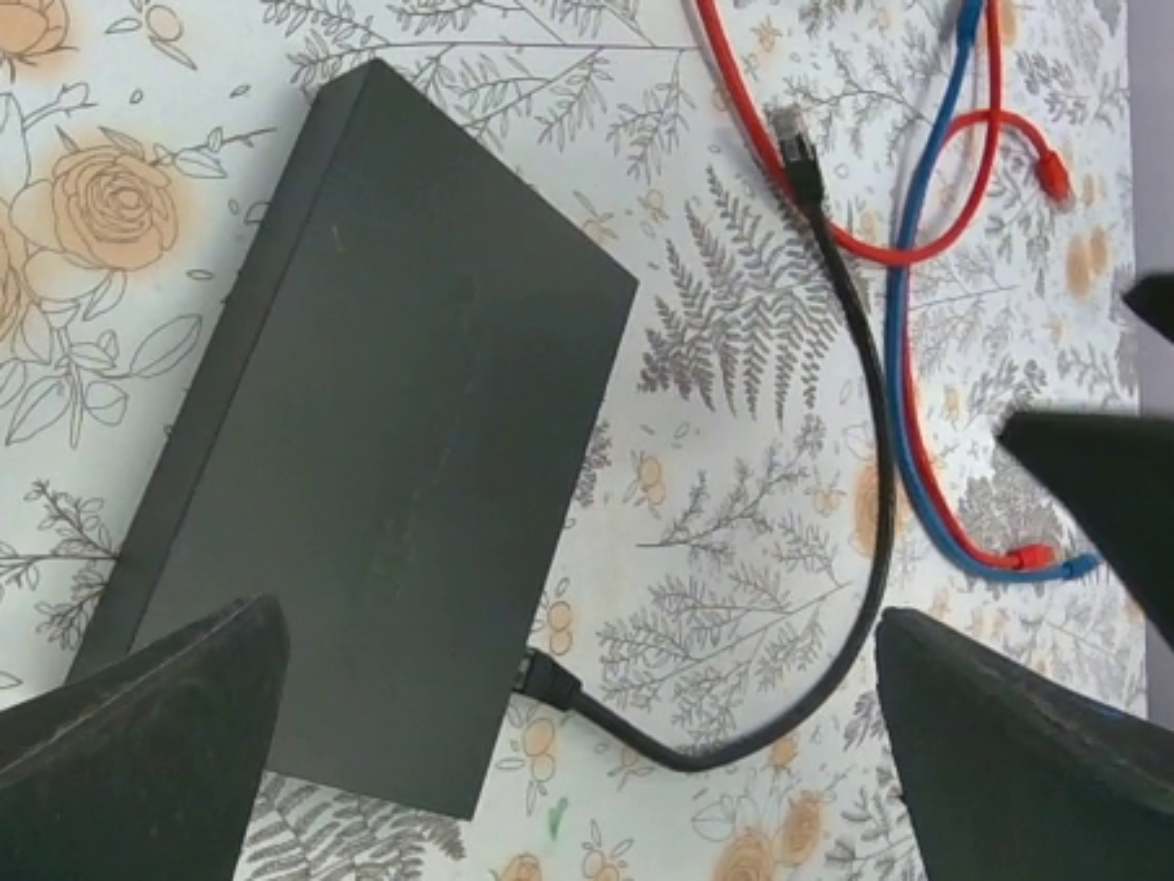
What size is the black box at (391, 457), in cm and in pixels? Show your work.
Real span ≈ 14.6 cm
Edges: (277, 726), (511, 175)
Span in pixels = √((511 - 277)² + (726 - 175)²) = 599 px
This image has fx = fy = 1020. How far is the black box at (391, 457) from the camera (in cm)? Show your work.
Depth = focal length × real span / span in pixels = 1020 × 14.6 / 599 = 24.9 cm
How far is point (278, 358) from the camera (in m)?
0.216
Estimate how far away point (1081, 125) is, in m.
0.621
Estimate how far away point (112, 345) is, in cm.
21.6
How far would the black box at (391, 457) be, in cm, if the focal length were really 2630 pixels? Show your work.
Depth = focal length × real span / span in pixels = 2630 × 14.6 / 599 = 64.1 cm
